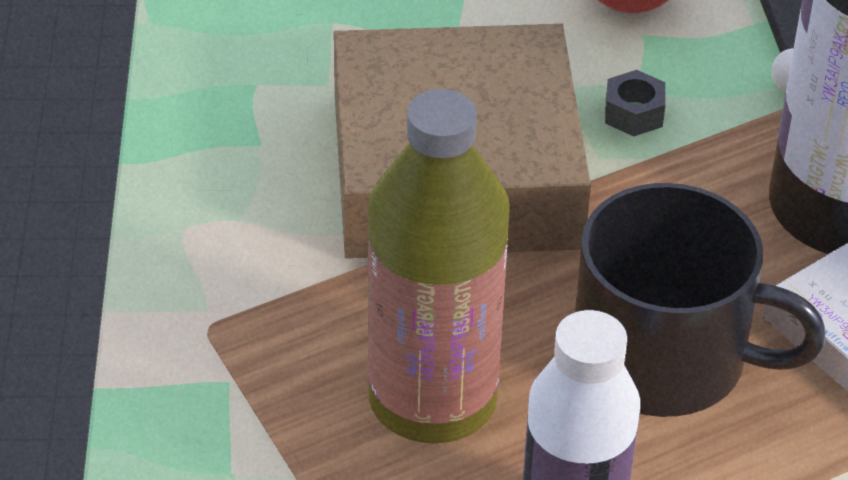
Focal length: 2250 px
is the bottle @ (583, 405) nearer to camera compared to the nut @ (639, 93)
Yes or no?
yes
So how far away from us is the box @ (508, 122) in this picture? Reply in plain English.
From where the picture was taken, the box @ (508, 122) is about 46.1 inches away.
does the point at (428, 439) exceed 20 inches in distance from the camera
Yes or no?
yes
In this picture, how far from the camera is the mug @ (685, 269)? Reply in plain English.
The z-distance from the camera to the mug @ (685, 269) is 44.9 inches.
